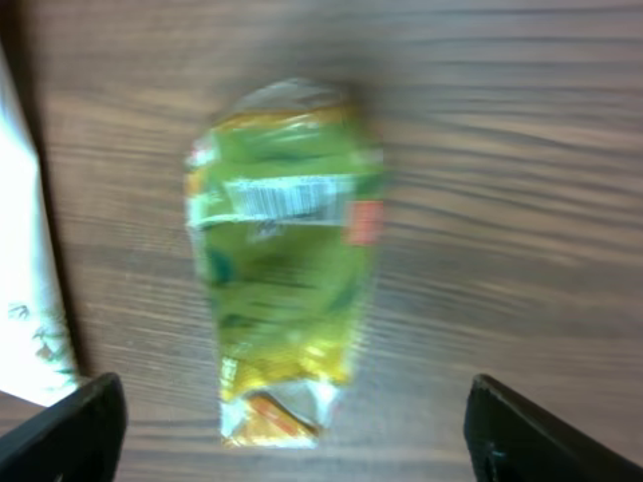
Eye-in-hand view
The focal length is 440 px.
Find the true width of the barcode at [295, 200]. Answer: ~0.6 in
How long is the barcode at [295, 200], as best you can tell? Answer: ~1.5 in
Let me know the depth of the barcode at [295, 200]. Answer: ~5.5 in
